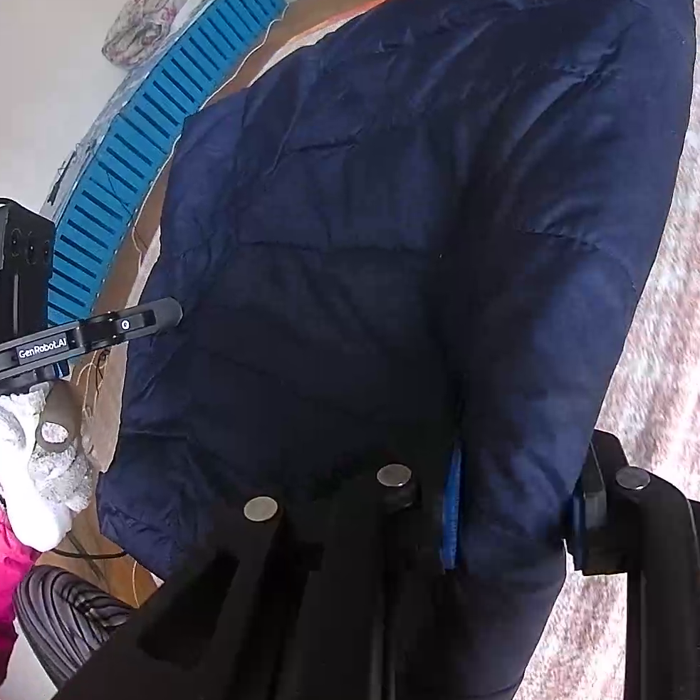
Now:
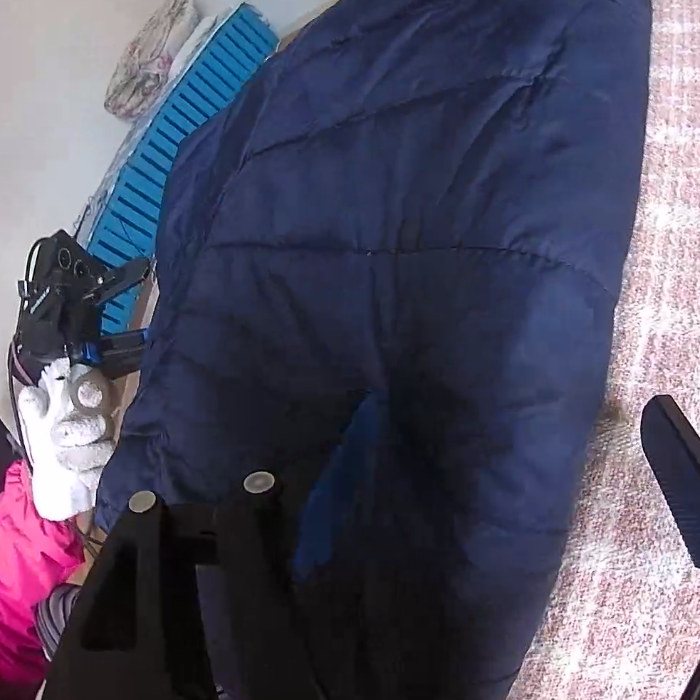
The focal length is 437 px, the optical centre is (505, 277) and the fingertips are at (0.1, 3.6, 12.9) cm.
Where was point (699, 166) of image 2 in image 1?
out of view
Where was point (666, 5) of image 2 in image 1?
out of view
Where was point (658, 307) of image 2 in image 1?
out of view
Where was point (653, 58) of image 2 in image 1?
out of view
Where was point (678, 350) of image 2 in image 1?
out of view
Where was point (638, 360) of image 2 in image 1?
[687, 415]
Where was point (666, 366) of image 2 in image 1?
out of view
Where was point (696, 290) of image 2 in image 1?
out of view
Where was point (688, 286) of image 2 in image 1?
out of view
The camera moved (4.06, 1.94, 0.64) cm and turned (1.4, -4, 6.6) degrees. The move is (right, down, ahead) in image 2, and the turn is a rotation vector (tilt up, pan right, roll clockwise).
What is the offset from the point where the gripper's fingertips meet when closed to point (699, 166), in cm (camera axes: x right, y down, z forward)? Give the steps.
In image 1: out of view, so can't triangulate
Depth ≈ 15.1 cm
Right of the camera ≈ 7.4 cm
Down from the camera ≈ -4.2 cm
Offset = (right, down, depth) - fingertips = (7.4, -4.2, 15.1) - (0.1, 3.6, 12.9) = (7.3, -7.8, 2.2) cm
Between the fingers? no
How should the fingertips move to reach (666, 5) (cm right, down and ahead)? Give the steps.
In image 1: out of view, so can't triangulate
Depth ≈ 20.4 cm
Right of the camera ≈ 9.3 cm
Down from the camera ≈ -15.7 cm
Offset = (right, down, depth) - fingertips = (9.3, -15.7, 20.4) - (0.1, 3.6, 12.9) = (9.2, -19.3, 7.5) cm
Between the fingers? no
